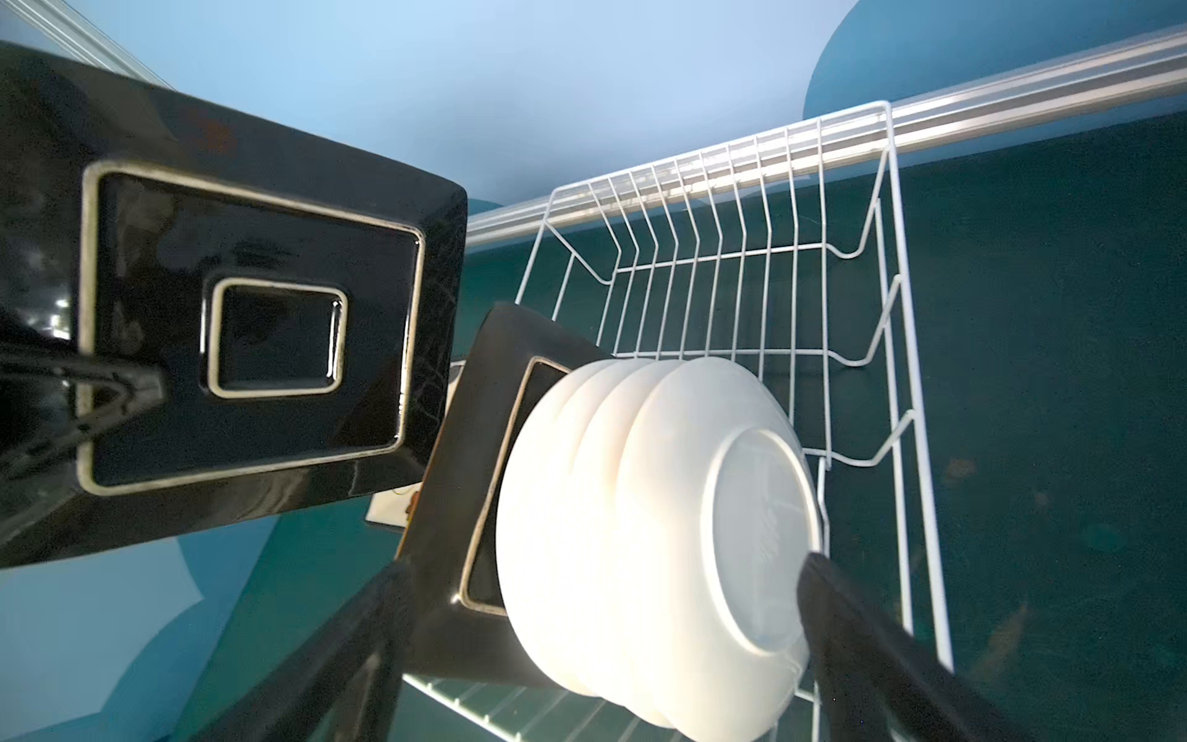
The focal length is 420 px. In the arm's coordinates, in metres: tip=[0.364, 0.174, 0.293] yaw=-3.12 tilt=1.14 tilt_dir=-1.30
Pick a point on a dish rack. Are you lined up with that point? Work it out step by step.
Dish rack: pixel (620, 284)
Where the gripper would land if lowered vertically: (744, 628)
Gap right in the image ~ -0.105 m
Gap up in the image ~ 0.345 m
Image right, in the arm's axes = (cos(yaw), sin(yaw)) = (cos(-3.12), sin(-3.12)) = (-1.000, -0.022)
Image up, in the arm's axes = (-sin(yaw), cos(yaw)) = (0.022, -1.000)
Move = gap right * image right + gap up * image up = -0.105 * (-1.000, -0.022) + 0.345 * (0.022, -1.000) = (0.113, -0.343) m
Goal = tip + move = (0.364, 0.174) + (0.113, -0.343) = (0.477, -0.169) m
Length of the move = sqrt(0.113**2 + (-0.343)**2) = 0.361 m
Lined up (within 0.02 m)? 0.361 >= 0.02, so no
